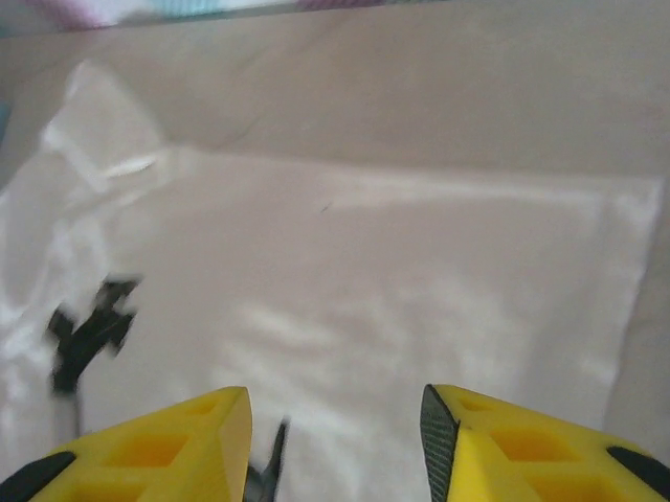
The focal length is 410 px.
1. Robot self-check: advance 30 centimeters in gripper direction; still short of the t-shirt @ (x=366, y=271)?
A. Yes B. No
B. No
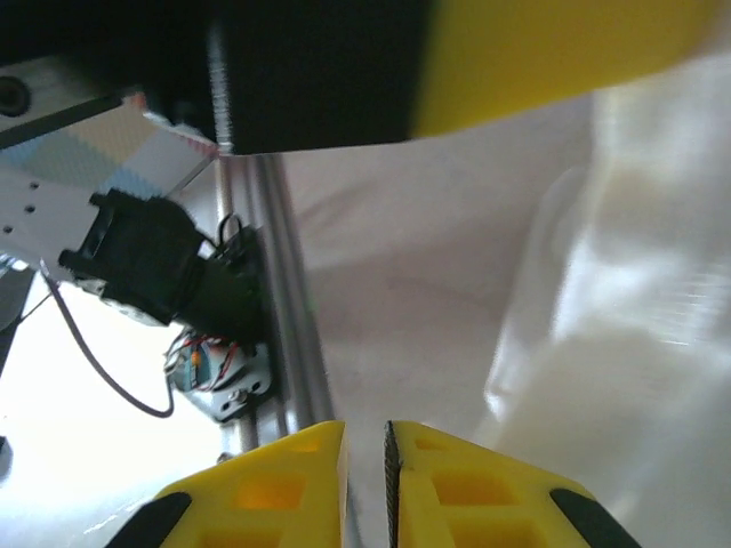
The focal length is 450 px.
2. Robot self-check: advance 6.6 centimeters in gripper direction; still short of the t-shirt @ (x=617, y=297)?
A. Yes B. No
A. Yes
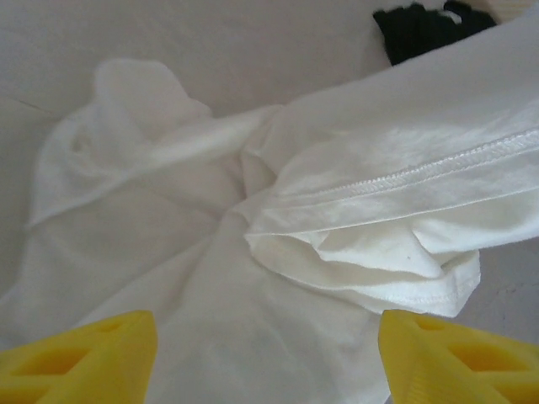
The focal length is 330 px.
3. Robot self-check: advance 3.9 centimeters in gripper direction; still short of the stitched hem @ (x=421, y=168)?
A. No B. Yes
B. Yes
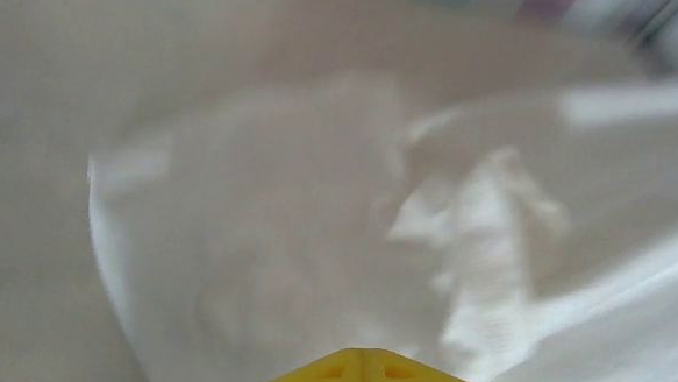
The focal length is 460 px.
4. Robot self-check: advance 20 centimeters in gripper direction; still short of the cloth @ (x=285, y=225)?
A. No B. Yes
B. Yes
